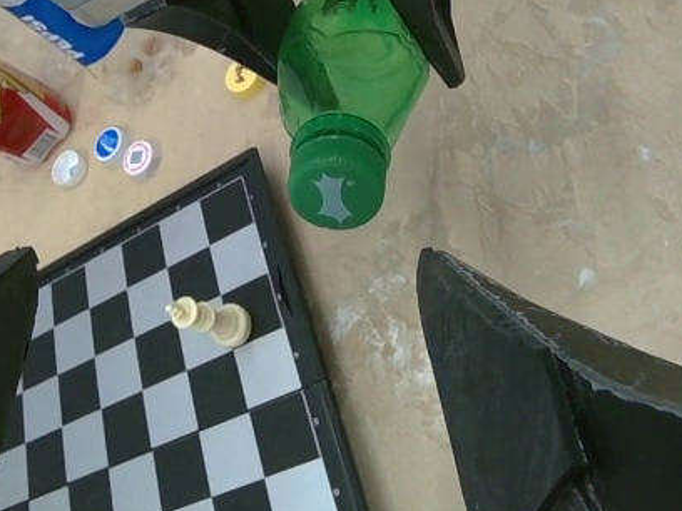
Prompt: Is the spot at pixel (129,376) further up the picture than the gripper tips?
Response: no

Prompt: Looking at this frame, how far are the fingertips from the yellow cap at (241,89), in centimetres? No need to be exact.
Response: 34 centimetres

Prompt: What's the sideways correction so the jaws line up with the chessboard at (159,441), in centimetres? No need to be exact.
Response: left: 5 centimetres

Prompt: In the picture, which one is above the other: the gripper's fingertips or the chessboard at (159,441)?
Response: the gripper's fingertips

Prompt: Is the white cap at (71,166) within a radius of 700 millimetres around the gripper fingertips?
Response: yes

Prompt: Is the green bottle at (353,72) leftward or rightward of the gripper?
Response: right

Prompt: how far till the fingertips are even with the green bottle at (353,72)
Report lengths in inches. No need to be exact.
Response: 3 inches

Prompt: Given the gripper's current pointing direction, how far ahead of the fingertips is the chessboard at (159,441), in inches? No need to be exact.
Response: 2 inches

